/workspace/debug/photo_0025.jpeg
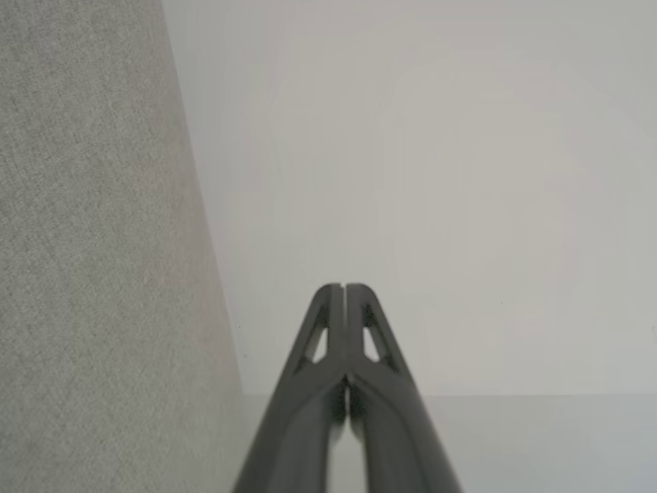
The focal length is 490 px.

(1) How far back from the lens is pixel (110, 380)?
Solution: 25.8 cm
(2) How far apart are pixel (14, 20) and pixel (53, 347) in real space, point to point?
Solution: 13.4 cm
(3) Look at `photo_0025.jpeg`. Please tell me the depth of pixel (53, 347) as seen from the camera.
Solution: 21.1 cm
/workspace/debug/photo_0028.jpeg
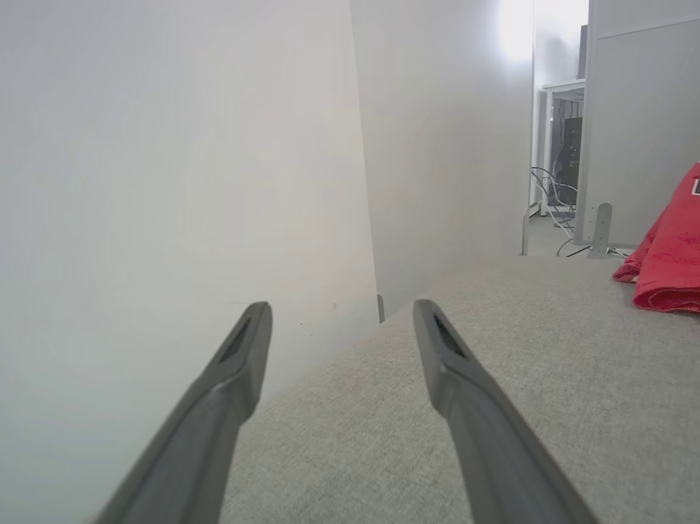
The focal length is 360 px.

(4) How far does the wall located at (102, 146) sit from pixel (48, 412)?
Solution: 20.8 cm
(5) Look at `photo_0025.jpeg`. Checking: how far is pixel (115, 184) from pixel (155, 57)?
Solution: 11.2 cm
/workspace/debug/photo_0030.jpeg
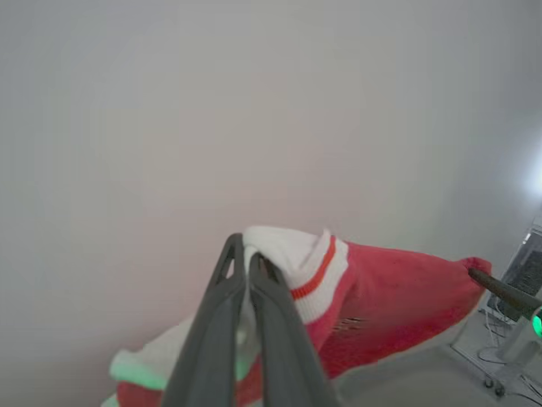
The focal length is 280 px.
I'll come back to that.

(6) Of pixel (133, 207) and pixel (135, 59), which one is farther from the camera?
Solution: Pixel (133, 207)
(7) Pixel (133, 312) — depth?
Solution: 25.8 cm
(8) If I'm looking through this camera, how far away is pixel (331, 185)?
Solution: 32.6 cm
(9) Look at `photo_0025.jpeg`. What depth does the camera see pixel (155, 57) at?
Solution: 32.1 cm
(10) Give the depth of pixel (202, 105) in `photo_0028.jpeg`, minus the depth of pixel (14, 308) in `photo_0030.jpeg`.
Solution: 11.2 cm
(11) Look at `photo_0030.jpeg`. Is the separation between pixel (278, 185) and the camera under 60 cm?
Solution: Yes
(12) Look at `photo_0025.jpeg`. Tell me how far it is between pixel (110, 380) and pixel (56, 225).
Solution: 9.1 cm
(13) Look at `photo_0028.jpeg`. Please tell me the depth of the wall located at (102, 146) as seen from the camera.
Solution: 26.8 cm
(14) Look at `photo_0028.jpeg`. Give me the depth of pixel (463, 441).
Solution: 7.2 cm
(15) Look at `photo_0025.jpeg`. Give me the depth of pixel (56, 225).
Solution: 21.2 cm
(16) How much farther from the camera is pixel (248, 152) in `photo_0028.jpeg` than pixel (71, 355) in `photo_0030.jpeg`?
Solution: 12.0 cm
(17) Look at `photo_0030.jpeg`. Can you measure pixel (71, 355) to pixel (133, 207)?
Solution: 15.3 cm
